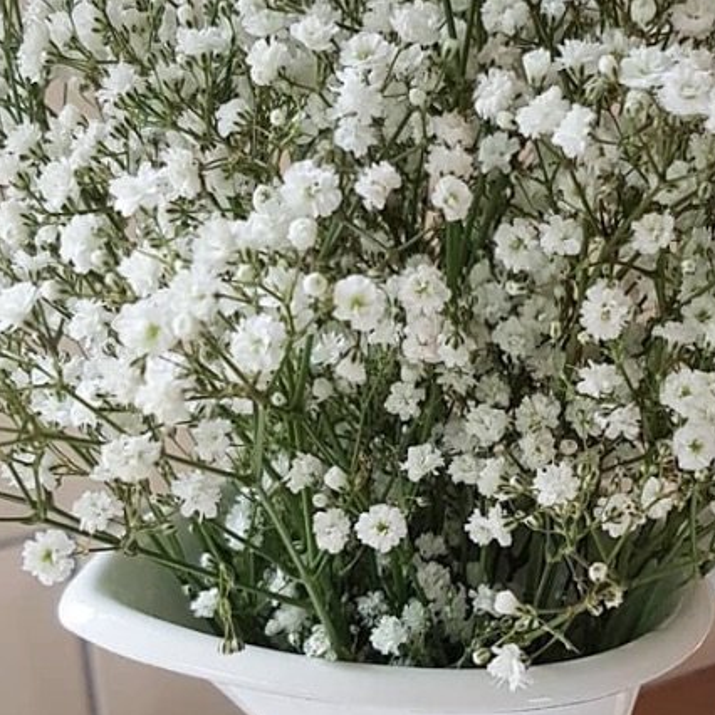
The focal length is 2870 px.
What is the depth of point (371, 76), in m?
0.544
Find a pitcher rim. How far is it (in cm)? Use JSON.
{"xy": [188, 648], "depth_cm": 59.3}
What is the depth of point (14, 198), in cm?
56.4
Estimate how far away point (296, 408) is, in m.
0.563
